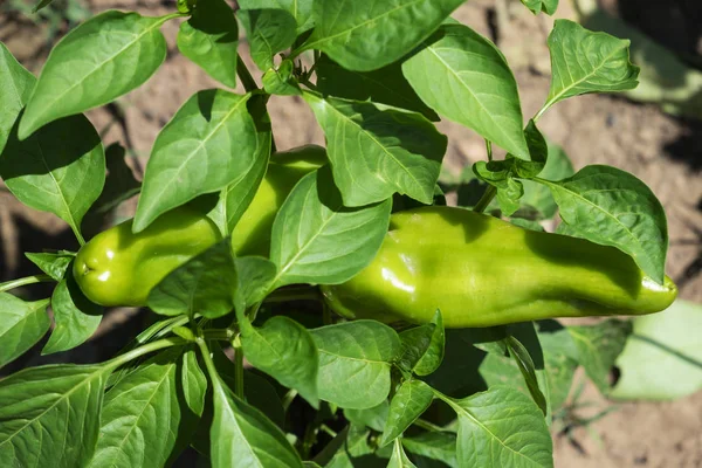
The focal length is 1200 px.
[request] Check whether the large green pepper near (490, 276) measures more than 1 inch from side to side.
[reply] Yep
[request] Let me know the length of the large green pepper near (490, 276).
[reply] 6.3 inches
[request] Tell me the actual length of the green leaf near (95, 67).
[reply] 2.7 inches
